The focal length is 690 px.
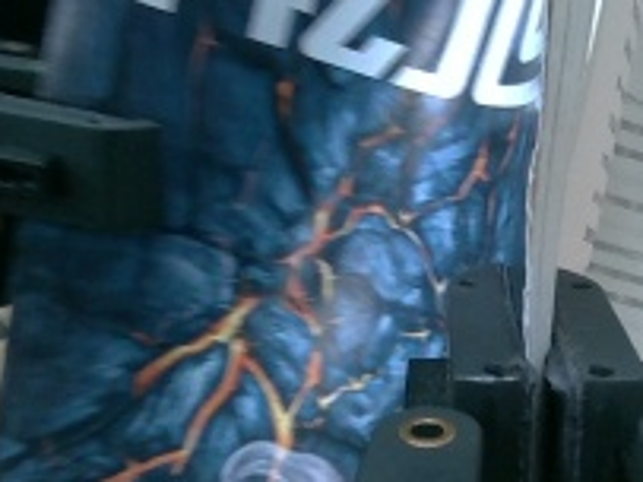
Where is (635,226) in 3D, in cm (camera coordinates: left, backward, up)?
(-7.0, -14.4, 0.3)

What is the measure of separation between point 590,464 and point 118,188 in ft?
0.376

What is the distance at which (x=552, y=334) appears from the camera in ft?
0.287

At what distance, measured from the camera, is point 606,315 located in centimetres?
8.9

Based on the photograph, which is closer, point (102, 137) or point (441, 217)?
point (102, 137)

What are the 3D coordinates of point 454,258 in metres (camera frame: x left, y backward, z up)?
(-0.034, -0.173, -0.004)

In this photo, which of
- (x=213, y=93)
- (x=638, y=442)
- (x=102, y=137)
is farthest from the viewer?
(x=213, y=93)

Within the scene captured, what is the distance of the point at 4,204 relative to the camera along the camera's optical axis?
0.525 ft

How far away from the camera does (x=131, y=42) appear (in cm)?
16.8

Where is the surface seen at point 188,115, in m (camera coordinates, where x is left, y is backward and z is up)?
(0.030, -0.172, 0.029)

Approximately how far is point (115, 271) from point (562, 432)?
0.130 m

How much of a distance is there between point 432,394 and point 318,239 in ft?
0.313

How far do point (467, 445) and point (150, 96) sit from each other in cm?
12.8

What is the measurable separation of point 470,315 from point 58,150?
0.098 m

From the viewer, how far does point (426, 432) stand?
7.1 cm

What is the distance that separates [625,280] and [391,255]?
59mm

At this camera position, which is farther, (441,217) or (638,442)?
(441,217)

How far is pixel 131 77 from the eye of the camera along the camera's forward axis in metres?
0.170

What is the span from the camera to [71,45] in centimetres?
17.0

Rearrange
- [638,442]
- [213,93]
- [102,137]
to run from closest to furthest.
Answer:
1. [638,442]
2. [102,137]
3. [213,93]

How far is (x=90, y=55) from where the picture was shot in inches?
6.68

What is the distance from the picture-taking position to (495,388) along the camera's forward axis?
0.075 metres
